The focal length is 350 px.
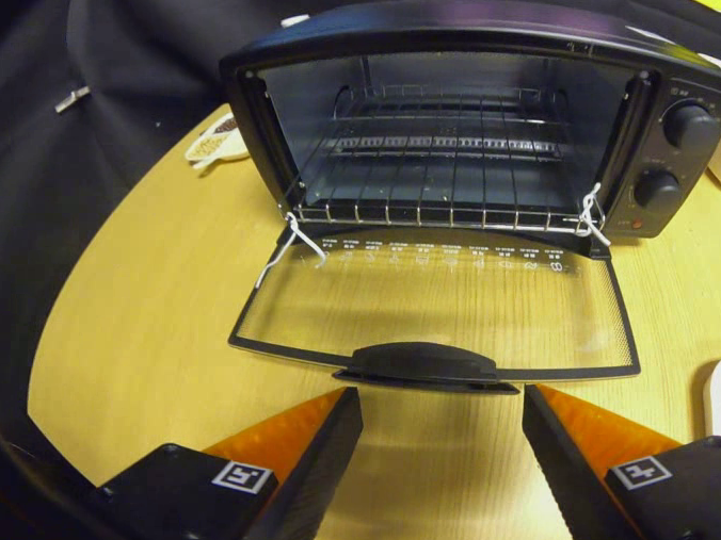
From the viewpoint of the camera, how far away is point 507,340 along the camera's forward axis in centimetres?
23.0

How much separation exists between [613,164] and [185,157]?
2.168ft

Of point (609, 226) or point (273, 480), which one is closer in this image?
point (273, 480)

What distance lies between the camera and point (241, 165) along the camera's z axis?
47.7cm

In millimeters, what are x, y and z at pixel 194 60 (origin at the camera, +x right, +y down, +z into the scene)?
(-418, -513, 584)

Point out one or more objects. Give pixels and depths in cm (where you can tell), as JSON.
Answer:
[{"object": "curved black handle", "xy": [422, 361], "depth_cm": 22.4}, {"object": "black metal toaster oven", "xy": [480, 121]}, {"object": "small dish", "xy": [215, 143], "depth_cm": 53.0}, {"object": "pale wooden round table", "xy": [139, 324]}, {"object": "wire rack", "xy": [438, 175]}]

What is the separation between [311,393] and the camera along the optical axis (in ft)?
0.81

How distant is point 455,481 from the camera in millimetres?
180

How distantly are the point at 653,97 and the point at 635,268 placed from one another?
176 mm

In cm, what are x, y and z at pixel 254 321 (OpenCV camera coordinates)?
(-9.6, 5.1, 29.9)

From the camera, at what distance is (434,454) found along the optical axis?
196 mm

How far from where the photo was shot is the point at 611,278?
0.23 meters

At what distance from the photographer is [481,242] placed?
0.29 metres

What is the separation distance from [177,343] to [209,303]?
0.194ft

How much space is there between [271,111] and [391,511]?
1.035 feet

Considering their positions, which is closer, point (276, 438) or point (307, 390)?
point (276, 438)

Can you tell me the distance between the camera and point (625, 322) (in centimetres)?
20.6

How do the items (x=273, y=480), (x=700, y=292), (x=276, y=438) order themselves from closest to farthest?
1. (x=273, y=480)
2. (x=276, y=438)
3. (x=700, y=292)
